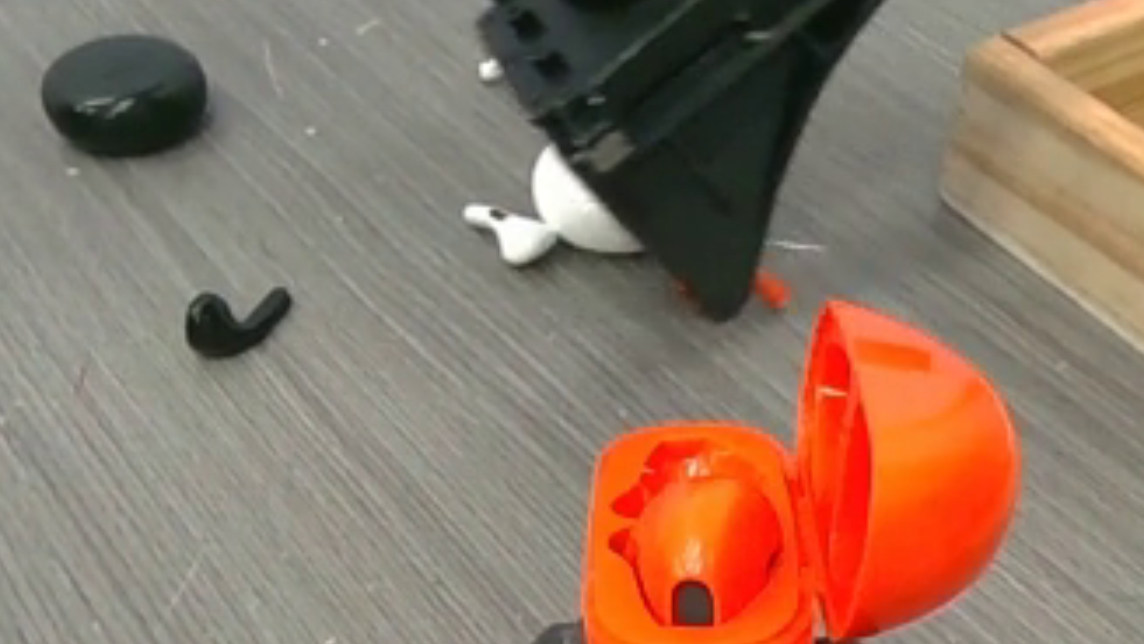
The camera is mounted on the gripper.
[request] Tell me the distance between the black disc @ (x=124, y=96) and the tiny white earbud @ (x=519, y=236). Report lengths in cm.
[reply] 13.5 cm
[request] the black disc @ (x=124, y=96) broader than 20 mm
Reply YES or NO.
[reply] YES
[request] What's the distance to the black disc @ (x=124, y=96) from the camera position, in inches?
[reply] 16.4 in
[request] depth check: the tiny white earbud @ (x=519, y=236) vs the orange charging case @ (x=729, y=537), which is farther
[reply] the tiny white earbud
